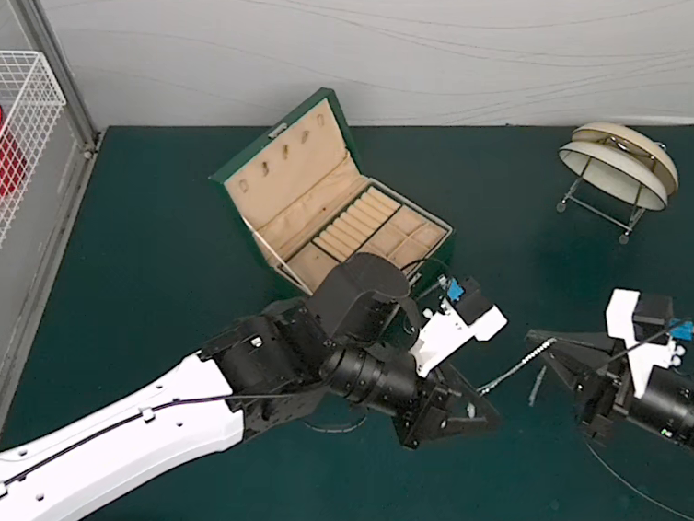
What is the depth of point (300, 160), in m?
1.00
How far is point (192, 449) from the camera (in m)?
0.49
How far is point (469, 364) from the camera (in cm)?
62.9
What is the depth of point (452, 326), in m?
0.60
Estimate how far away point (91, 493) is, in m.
0.44
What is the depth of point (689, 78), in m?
1.20
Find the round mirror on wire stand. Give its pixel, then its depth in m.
(623, 174), 0.942 m
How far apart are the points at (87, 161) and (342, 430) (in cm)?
85.9
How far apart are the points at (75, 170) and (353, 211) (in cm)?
55.6
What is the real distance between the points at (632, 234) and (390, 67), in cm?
48.2
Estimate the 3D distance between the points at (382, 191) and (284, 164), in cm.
17.5
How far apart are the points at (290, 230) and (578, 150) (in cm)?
44.4
